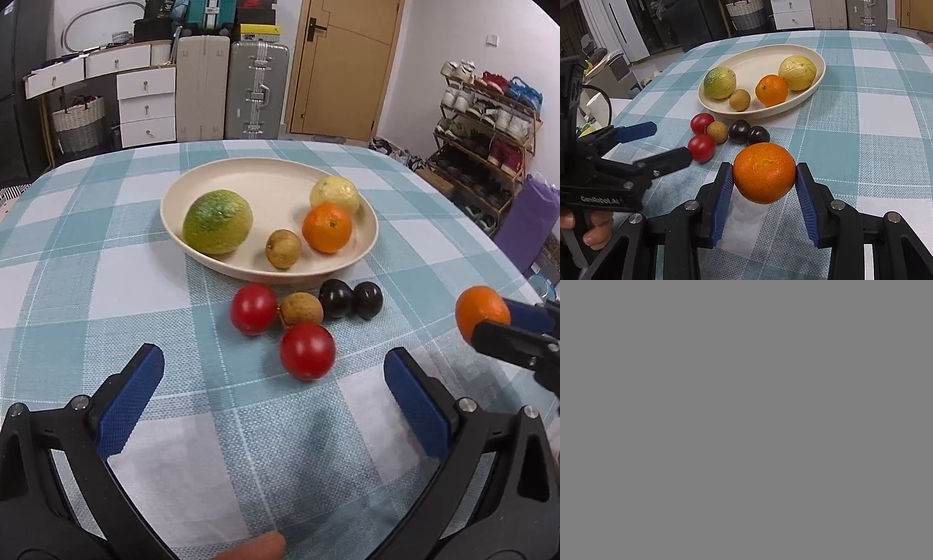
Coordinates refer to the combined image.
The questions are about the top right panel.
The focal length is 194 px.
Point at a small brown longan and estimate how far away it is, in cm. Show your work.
Pixel: (740, 100)
Edge pixels: (730, 95), (749, 105)
Size in the image = √((749 - 730)² + (105 - 95)²) = 21 px
True size ≈ 2.8 cm
Distance from the camera = focal length · true size / size in the image = 194 · 2.8 / 21 = 25.9 cm
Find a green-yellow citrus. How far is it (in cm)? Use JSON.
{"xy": [720, 82], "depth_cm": 26.2}
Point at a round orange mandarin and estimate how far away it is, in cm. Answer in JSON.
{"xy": [764, 173], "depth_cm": 10.6}
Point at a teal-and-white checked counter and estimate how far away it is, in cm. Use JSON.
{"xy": [896, 124], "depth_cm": 17.6}
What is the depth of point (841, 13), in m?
1.290
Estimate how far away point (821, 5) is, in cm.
130.7
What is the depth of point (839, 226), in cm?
6.4
